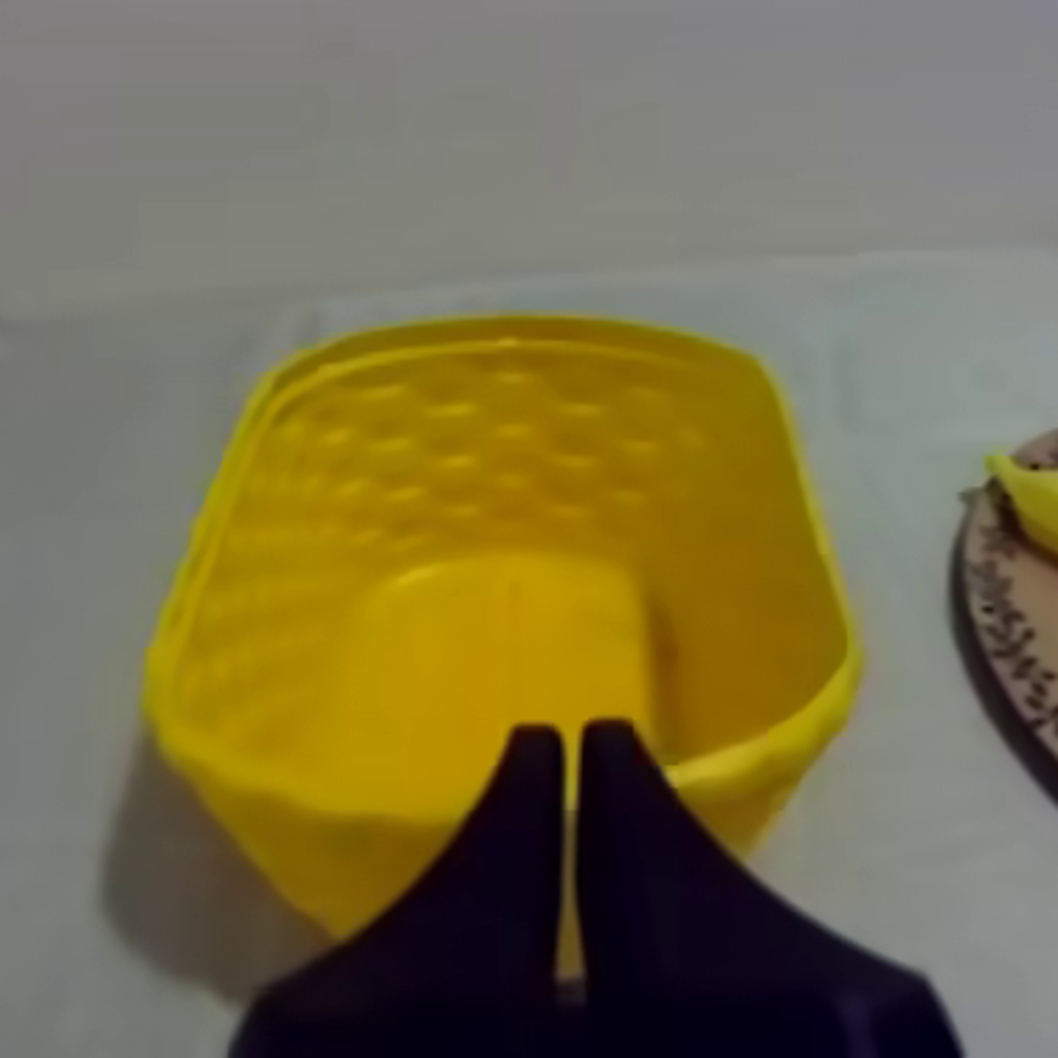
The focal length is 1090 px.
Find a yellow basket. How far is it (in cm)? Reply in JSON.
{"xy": [507, 544], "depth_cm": 48.0}
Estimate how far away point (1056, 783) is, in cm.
37.6
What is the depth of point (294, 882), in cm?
26.6
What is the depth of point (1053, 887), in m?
0.340
